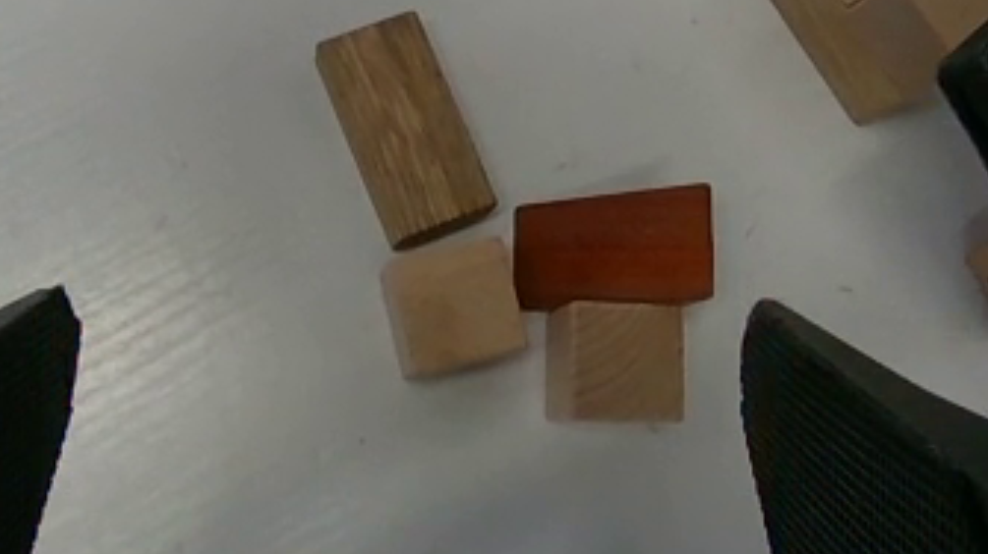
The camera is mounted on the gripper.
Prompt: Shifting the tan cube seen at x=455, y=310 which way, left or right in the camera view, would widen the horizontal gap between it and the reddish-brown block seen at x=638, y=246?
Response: left

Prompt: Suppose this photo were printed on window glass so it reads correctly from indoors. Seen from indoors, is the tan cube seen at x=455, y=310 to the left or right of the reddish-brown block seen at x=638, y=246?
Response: left

